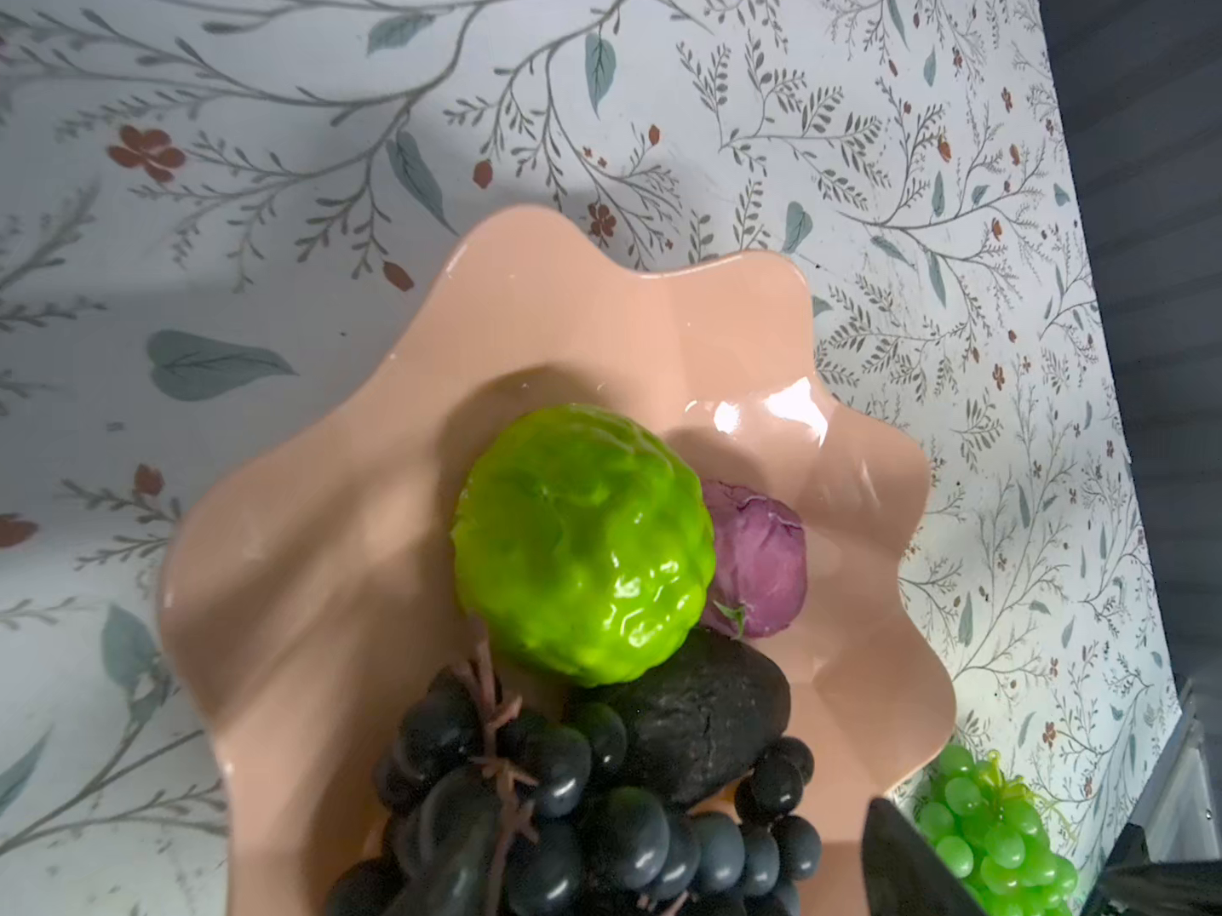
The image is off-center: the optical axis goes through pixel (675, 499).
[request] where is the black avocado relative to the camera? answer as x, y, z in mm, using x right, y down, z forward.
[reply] (8, 60, 182)
